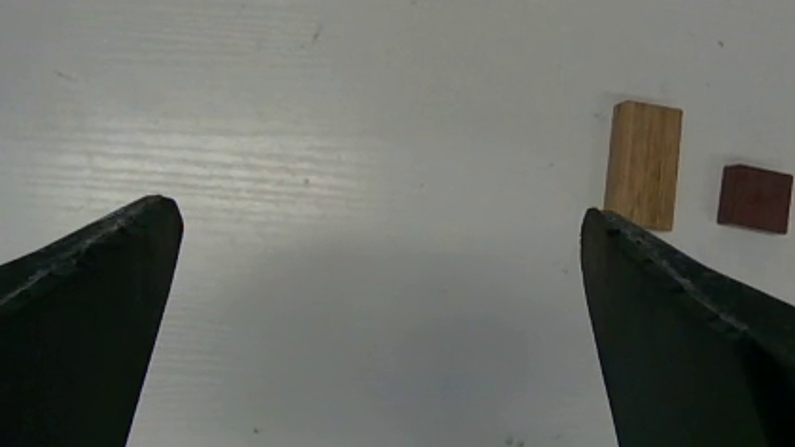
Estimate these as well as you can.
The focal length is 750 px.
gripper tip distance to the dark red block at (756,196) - 11 inches
